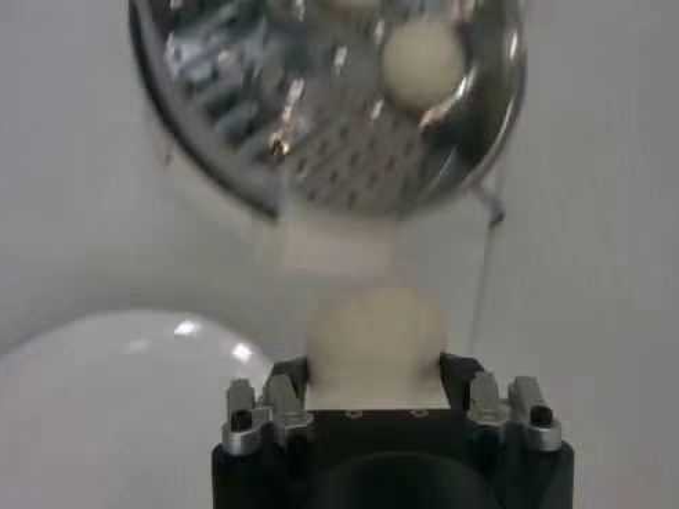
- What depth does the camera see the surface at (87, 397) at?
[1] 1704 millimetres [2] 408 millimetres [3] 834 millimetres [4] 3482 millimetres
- [2]
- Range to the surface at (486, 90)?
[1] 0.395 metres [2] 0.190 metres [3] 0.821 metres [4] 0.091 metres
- [1]
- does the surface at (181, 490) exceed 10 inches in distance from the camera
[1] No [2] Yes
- [2]
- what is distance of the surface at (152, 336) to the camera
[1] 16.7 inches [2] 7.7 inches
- [1]
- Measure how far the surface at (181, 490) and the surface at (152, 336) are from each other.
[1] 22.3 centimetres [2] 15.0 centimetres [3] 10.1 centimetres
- [2]
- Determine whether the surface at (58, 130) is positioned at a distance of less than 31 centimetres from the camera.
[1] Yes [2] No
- [2]
